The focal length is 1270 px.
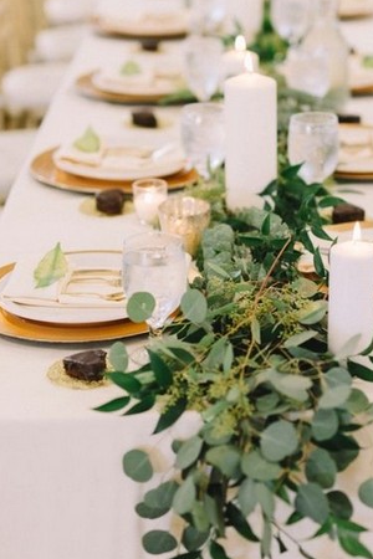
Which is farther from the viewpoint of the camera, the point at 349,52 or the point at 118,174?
the point at 349,52

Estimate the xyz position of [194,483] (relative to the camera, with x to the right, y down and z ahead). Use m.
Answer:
(0.01, 0.20, 1.25)

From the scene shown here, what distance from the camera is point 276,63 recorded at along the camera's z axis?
2.56 meters

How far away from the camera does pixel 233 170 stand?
170cm

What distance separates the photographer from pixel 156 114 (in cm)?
243

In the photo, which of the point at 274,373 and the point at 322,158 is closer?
the point at 274,373

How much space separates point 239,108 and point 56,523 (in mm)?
587

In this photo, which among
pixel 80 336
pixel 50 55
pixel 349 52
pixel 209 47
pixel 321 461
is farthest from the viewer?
pixel 50 55

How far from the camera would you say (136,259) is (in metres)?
1.45

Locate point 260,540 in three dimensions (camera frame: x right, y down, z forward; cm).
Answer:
(8, 27, 131)

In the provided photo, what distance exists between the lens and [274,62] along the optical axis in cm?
258

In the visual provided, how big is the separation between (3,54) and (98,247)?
7.36 feet

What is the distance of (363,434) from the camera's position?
54.5 inches

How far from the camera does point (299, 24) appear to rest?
274 centimetres

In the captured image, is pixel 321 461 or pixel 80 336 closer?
pixel 321 461

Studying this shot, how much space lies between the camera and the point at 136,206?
176 centimetres

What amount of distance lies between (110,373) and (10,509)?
23 centimetres

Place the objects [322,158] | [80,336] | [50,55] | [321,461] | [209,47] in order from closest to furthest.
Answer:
[321,461] → [80,336] → [322,158] → [209,47] → [50,55]

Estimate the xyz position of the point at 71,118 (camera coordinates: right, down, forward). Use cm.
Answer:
(-22, -31, 248)

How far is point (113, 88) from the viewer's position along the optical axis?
2.57 meters

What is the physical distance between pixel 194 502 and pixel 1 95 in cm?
258

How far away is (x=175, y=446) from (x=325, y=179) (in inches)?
28.8

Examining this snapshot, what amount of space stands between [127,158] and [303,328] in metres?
0.80
